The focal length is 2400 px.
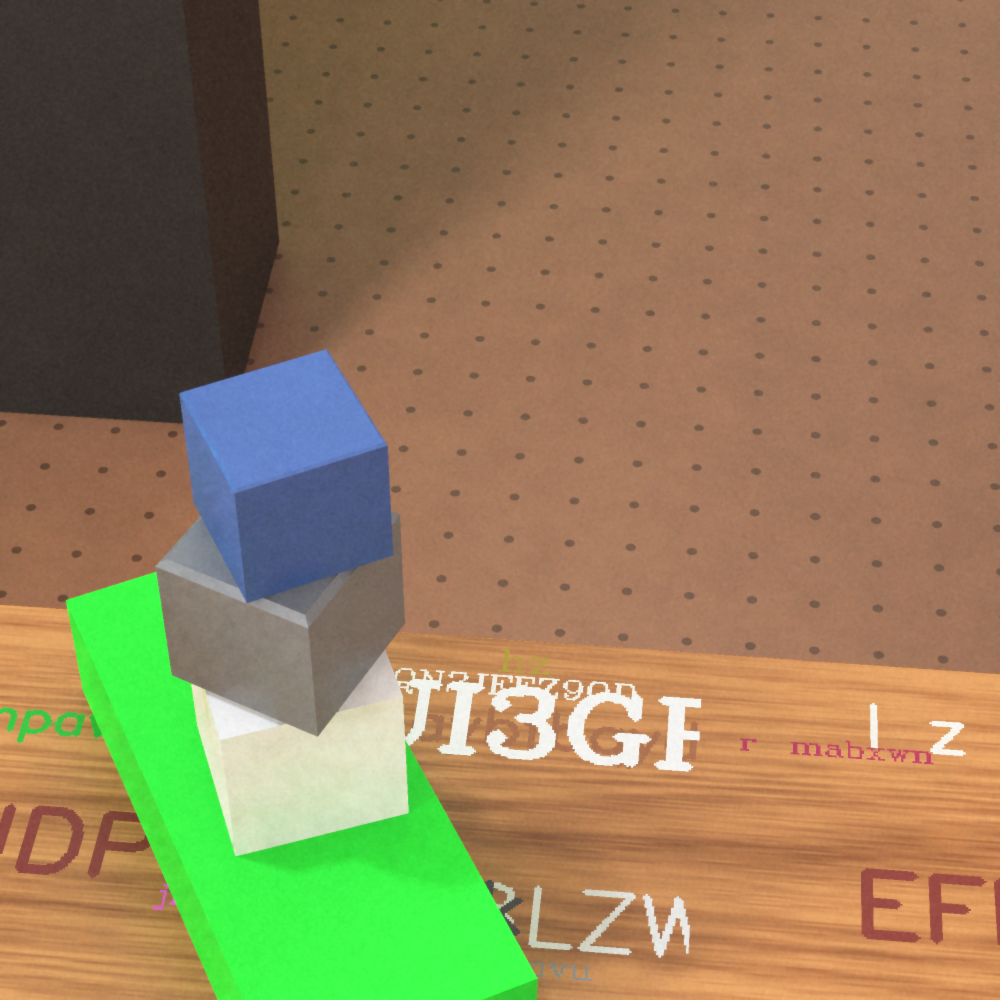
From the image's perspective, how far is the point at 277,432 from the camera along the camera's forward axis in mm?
396

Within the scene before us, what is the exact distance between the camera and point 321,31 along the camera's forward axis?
7.843 feet

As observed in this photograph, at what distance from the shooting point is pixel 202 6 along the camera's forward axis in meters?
1.751

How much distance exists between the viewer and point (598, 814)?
490 mm

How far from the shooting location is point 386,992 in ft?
1.398

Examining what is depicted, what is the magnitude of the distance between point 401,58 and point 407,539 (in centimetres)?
66.7

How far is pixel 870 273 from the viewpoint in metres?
2.112

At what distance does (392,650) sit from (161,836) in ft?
0.259

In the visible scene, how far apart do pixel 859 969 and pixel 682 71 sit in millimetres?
1945

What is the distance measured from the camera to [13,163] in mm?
1800

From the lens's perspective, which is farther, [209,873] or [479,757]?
[479,757]

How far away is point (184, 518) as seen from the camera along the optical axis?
189.6 centimetres

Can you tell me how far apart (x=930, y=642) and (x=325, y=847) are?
1395 mm

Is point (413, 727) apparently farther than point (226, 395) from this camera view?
Yes

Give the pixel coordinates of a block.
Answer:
(288, 474)

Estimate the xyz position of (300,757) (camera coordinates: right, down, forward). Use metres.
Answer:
(-0.036, 0.047, 0.434)

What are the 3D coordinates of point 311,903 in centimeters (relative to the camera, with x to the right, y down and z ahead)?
(-3.5, 7.4, 44.0)
